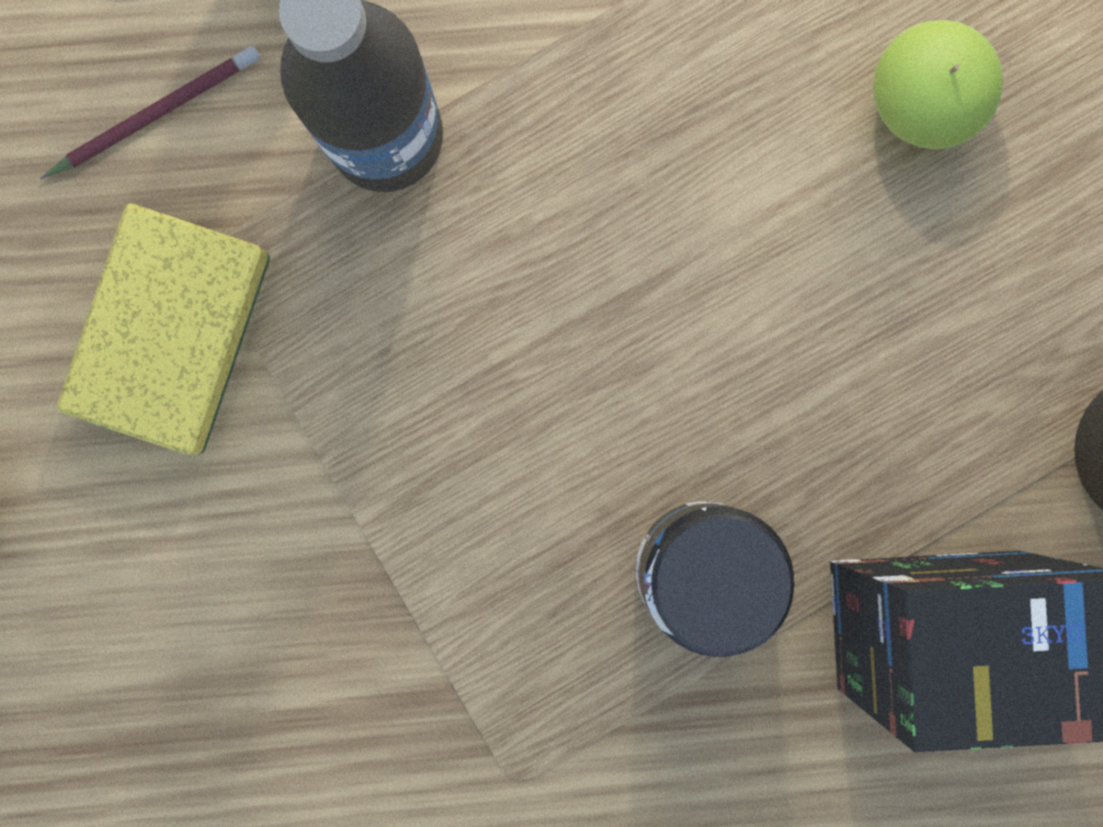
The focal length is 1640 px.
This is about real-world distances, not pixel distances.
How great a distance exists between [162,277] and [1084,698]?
1.521 feet

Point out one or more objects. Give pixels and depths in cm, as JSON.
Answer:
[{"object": "pen", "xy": [155, 110], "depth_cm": 82.4}, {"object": "bottle", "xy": [360, 90], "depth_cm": 65.9}]

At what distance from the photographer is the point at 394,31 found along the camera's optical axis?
0.67m

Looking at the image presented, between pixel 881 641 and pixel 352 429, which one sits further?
pixel 352 429

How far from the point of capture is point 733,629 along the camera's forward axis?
0.72m

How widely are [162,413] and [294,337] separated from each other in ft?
0.25

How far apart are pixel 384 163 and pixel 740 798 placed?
0.36 meters

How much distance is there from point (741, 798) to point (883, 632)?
168 millimetres

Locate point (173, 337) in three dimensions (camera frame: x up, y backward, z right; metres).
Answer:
(0.037, -0.797, -0.184)

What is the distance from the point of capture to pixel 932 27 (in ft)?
2.57

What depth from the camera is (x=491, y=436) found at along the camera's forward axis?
827 millimetres

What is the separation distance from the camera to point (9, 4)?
83.3cm

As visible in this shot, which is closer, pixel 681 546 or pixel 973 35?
pixel 681 546

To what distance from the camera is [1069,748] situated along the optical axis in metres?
0.82

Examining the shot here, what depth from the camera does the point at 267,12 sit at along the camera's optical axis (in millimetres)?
833

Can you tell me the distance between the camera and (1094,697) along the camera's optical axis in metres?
0.65

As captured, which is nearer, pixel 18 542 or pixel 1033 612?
pixel 1033 612

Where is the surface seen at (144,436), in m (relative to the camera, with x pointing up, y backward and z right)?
(-0.011, -0.796, -0.198)
